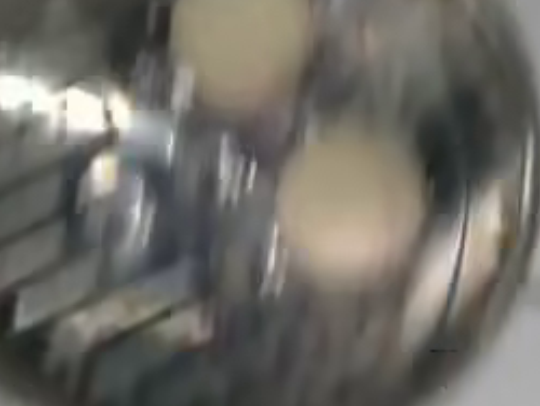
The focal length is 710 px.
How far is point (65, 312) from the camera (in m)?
0.345
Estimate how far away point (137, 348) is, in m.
0.347
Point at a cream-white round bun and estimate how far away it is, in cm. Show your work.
Pixel: (243, 9)
Edge pixels: (171, 30), (312, 30)
Span in pixels = 312 - 171 = 141 px
Physical span: about 7.3 cm
Distance = focal length * physical span / span in pixels = 710 * 7.3 / 141 = 36.8 cm
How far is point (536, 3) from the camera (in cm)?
58.7
